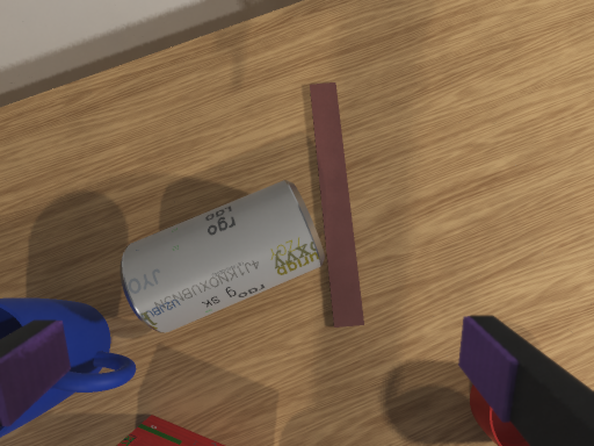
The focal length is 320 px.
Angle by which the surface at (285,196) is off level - 27 degrees
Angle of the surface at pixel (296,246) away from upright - 59 degrees
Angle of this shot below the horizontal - 80 degrees
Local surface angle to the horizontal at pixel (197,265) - 8 degrees
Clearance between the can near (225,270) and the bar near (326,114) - 1.0 cm
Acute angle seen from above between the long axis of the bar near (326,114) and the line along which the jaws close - 86 degrees
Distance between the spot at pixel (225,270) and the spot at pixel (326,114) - 16.2 cm
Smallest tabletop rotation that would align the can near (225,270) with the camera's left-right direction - 23 degrees
